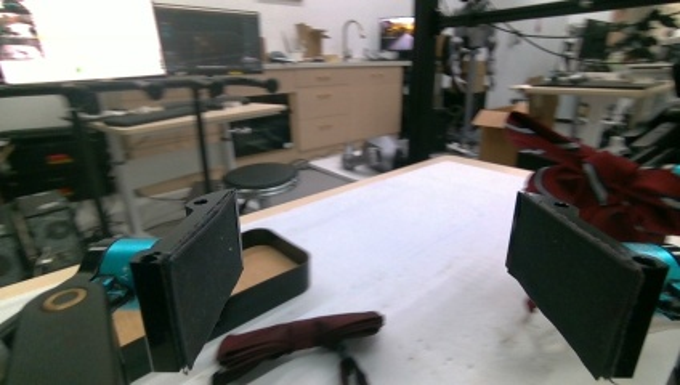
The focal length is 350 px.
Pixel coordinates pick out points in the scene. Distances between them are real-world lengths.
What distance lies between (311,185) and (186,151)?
3.071 ft

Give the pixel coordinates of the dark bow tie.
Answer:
(300, 337)

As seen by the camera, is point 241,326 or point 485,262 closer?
point 241,326

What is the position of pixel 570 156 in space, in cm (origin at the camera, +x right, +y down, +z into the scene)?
(14.0, -2.2, 21.1)

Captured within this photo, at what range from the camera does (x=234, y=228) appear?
0.317 feet

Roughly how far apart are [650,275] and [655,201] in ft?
0.60

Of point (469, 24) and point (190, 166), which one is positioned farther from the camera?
point (190, 166)

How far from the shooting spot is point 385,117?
366.0cm

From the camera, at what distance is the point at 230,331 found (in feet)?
0.92

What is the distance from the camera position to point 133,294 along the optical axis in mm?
71

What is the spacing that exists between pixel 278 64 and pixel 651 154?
9.154 ft

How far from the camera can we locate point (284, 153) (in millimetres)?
3016

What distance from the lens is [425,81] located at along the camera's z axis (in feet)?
4.79

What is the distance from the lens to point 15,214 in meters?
1.26

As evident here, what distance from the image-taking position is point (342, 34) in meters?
3.52

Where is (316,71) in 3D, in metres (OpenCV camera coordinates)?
(-0.202, -1.037, 2.991)

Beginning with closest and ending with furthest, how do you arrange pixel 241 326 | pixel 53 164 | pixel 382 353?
pixel 382 353
pixel 241 326
pixel 53 164

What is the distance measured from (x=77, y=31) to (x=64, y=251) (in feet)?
2.79
